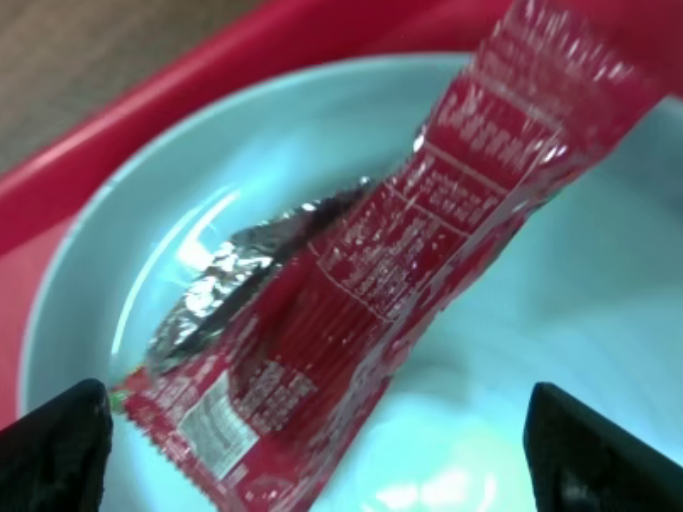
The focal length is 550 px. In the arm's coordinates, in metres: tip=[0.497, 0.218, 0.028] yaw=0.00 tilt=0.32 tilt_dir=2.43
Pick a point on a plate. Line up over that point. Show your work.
Plate: at (666, 299)
Where the gripper would land: (320, 396)
Error right in the picture ≈ 0.061 m
Error up in the picture ≈ 0.016 m
Picture right, in the arm's axes = (cos(yaw), sin(yaw)) = (cos(0.00), sin(0.00)) = (1.000, 0.000)
Picture up, in the arm's axes = (-sin(yaw), cos(yaw)) = (0.000, 1.000)
Move = error right · picture right + error up · picture up = 0.061 · (1.000, 0.000) + 0.016 · (0.000, 1.000) = (0.061, 0.016) m
Goal = tip + move = (0.497, 0.218) + (0.061, 0.016) = (0.558, 0.234) m
Length of the move = √(0.061² + 0.016²) = 0.063 m
Already lined up (within 0.02 m)? 0.063 ≥ 0.02, so no
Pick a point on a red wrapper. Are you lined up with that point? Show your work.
Red wrapper: at (251, 416)
Where the gripper would land: (320, 396)
Error right in the picture ≈ -0.015 m
Error up in the picture ≈ -0.010 m
Picture right, in the arm's axes = (cos(yaw), sin(yaw)) = (cos(0.00), sin(0.00)) = (1.000, 0.000)
Picture up, in the arm's axes = (-sin(yaw), cos(yaw)) = (0.000, 1.000)
Move = error right · picture right + error up · picture up = -0.015 · (1.000, 0.000) + (-0.010) · (0.000, 1.000) = (-0.015, -0.010) m
Goal = tip + move = (0.497, 0.218) + (-0.015, -0.010) = (0.482, 0.208) m
Length of the move = √((-0.015)² + (-0.010)²) = 0.018 m
Lined up (within 0.02 m)? 0.018 < 0.02, so yes
